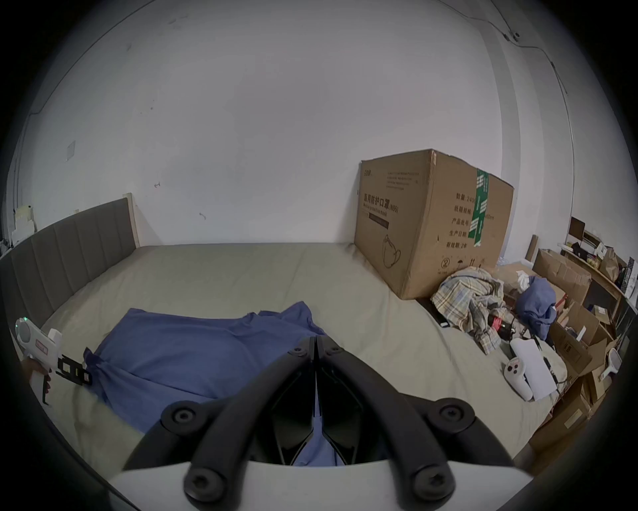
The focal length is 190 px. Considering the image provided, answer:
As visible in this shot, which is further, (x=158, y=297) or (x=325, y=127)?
(x=325, y=127)

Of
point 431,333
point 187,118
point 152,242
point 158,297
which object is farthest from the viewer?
point 152,242

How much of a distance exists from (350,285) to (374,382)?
620 millimetres

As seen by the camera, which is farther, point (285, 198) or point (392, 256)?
point (285, 198)

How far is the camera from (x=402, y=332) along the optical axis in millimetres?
452

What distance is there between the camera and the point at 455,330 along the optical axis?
436 mm

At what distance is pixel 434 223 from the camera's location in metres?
0.50

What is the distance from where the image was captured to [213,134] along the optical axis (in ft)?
2.56

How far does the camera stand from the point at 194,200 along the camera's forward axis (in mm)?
906

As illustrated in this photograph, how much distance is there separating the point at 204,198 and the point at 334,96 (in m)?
0.91

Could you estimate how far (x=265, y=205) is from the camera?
3.216 ft

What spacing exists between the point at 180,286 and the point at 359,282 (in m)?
0.67

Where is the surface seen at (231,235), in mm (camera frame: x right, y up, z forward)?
(-509, 121, 1017)

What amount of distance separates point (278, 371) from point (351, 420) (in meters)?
0.04

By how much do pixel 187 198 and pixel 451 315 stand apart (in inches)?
52.71

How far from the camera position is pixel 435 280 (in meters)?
0.58

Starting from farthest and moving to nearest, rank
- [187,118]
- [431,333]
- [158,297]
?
1. [187,118]
2. [158,297]
3. [431,333]

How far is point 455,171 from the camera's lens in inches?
17.20

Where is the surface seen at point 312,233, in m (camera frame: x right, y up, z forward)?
(-0.035, 0.128, 1.079)

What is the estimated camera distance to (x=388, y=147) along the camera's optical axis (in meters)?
0.92

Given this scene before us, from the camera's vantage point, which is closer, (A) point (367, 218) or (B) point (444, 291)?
(B) point (444, 291)

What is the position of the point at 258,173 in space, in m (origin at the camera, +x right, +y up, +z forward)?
(-0.322, 0.433, 0.907)

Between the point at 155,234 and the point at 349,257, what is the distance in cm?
123.1
